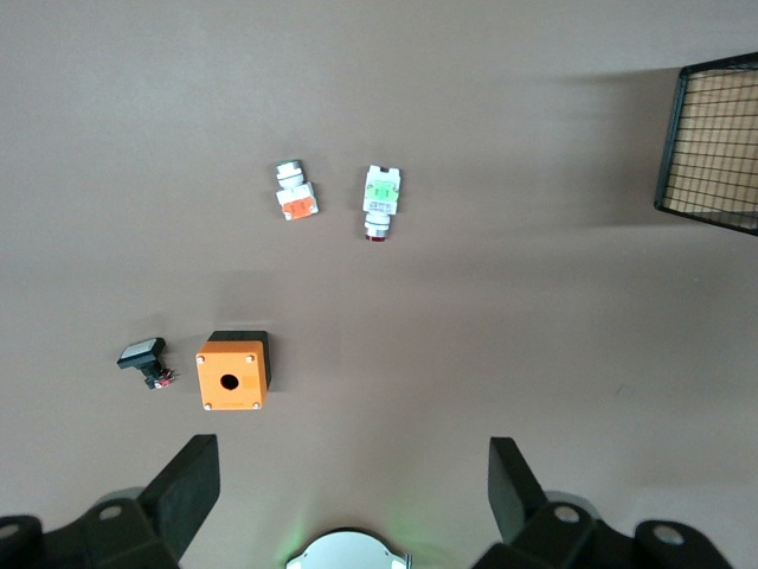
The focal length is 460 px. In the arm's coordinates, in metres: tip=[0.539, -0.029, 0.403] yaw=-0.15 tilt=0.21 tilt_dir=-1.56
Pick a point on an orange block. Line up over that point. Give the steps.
Orange block: pixel (232, 360)
Where the gripper would land: (361, 241)
Gap right in the image: about -0.154 m
Gap up in the image: about -0.125 m
Image right, in the arm's axes = (cos(yaw), sin(yaw)) = (cos(-0.15), sin(-0.15)) = (0.989, -0.149)
Image up, in the arm's axes = (-sin(yaw), cos(yaw)) = (0.149, 0.989)
Move = gap right * image right + gap up * image up = -0.154 * (0.989, -0.149) + (-0.125) * (0.149, 0.989) = (-0.171, -0.101) m
New position = tip + move = (0.539, -0.029) + (-0.171, -0.101) = (0.368, -0.130) m
Length of the move = sqrt((-0.171)^2 + (-0.101)^2) = 0.199 m
Lined up before moving (within 0.02 m)? 0.199 >= 0.02, so no
